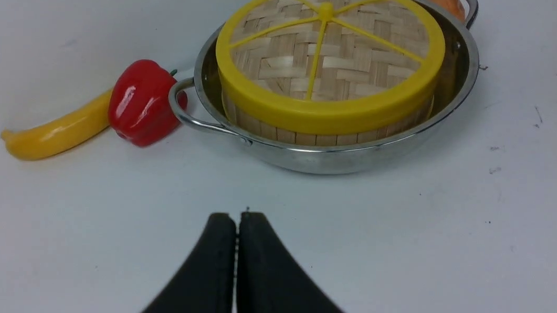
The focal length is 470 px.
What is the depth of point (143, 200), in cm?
47.8
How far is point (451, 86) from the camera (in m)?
0.45
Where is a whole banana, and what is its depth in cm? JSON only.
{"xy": [34, 144], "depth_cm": 52.7}
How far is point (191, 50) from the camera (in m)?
0.60
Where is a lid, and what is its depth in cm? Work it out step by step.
Pixel: (330, 46)
Edge pixels: (217, 58), (442, 58)
Apparent span = 442 - 217 = 225 px
Physical span ≈ 20.8 cm
Depth = focal length × physical span / apparent span = 470 × 20.8 / 225 = 43.4 cm
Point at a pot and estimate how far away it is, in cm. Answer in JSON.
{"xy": [305, 159], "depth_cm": 41.2}
